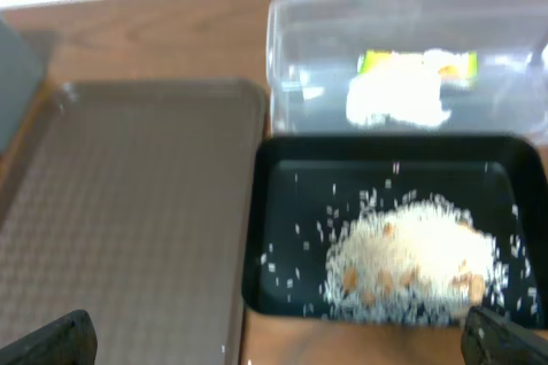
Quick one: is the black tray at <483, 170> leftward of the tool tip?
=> no
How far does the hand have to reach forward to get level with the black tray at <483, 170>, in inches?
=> The black tray at <483, 170>: 11.7 inches.
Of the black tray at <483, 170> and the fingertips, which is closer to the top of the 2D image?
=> The black tray at <483, 170> is nearer the top of the 2D image than the fingertips.
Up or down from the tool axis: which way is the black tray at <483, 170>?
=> You'd move down.
